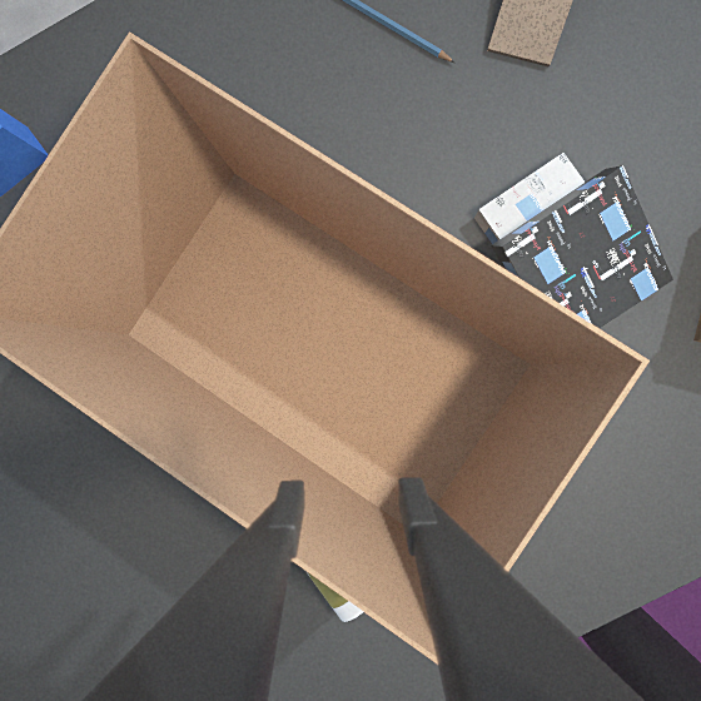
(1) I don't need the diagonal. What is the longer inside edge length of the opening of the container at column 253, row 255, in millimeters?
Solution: 353
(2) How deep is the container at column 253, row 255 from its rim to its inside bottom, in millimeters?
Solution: 208
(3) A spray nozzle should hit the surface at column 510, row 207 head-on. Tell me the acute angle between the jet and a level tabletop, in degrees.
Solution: 90
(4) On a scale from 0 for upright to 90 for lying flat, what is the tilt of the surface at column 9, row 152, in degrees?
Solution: 0
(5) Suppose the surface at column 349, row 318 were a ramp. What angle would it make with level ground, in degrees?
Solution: 0
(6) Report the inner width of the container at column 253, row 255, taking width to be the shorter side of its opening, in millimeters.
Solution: 199
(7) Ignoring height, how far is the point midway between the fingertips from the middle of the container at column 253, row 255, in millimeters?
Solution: 74
